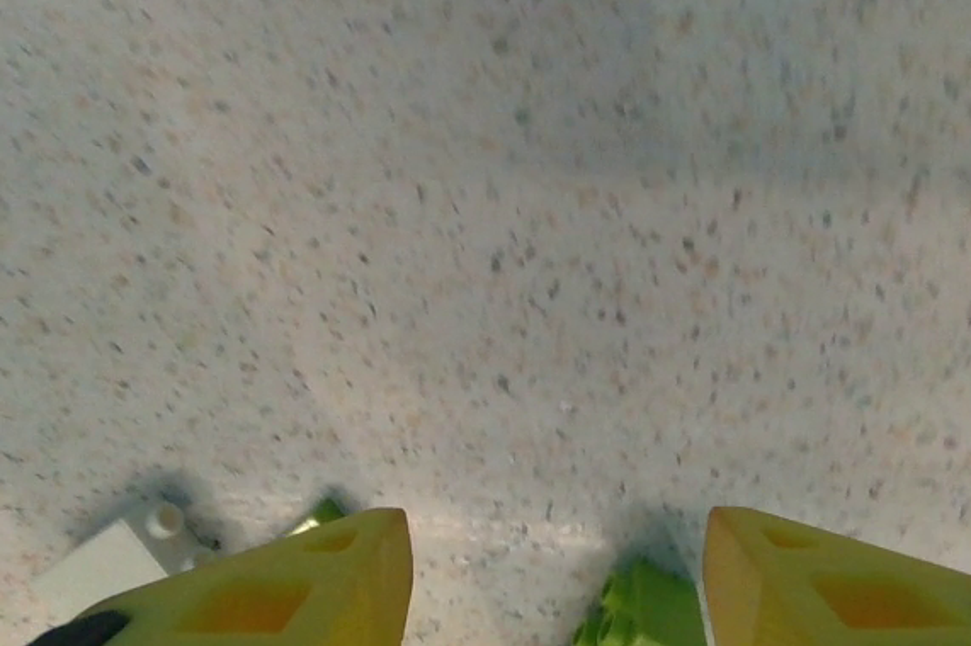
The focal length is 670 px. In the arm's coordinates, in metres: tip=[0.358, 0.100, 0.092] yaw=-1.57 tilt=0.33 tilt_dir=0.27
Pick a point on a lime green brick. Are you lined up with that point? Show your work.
Lime green brick: at (640, 645)
Going straight down, the gripper lands at: (583, 385)
Gap right in the picture: about 0.014 m
Gap up in the picture: about -0.052 m
Picture right, in the arm's axes = (cos(yaw), sin(yaw)) = (cos(-1.57), sin(-1.57)) = (0.001, -1.000)
Picture up, in the arm's axes = (-sin(yaw), cos(yaw)) = (1.000, 0.001)
Move = gap right * picture right + gap up * picture up = 0.014 * (0.001, -1.000) + (-0.052) * (1.000, 0.001) = (-0.052, -0.014) m
New position = tip + move = (0.358, 0.100) + (-0.052, -0.014) = (0.306, 0.086) m
Length of the move = sqrt((-0.052)^2 + (-0.014)^2) = 0.054 m
Lined up (within 0.02 m)? 0.054 >= 0.02, so no
